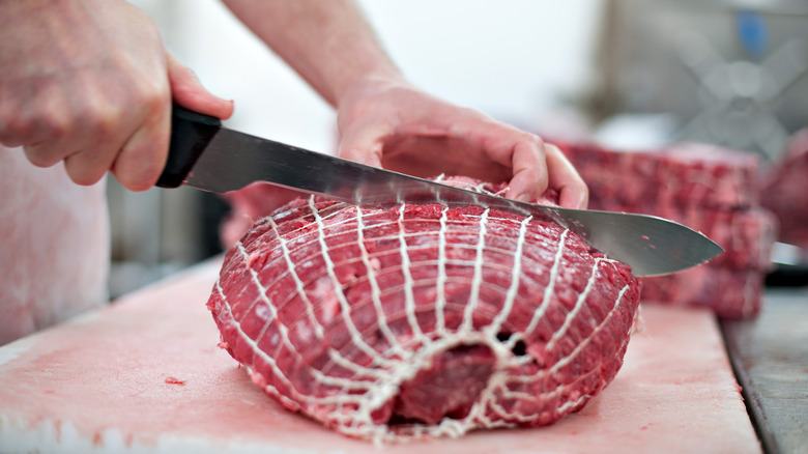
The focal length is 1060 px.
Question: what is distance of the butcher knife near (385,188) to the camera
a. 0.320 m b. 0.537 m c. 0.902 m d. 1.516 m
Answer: b

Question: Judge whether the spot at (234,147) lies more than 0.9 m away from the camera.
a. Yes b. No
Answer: b

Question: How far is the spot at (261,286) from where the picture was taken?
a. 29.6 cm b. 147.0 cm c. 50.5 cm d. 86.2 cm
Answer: c

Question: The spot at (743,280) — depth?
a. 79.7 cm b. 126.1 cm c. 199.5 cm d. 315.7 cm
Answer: a

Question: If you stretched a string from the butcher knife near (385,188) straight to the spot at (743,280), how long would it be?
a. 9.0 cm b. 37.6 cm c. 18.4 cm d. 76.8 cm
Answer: b

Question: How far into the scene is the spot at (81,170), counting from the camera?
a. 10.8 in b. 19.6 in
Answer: b

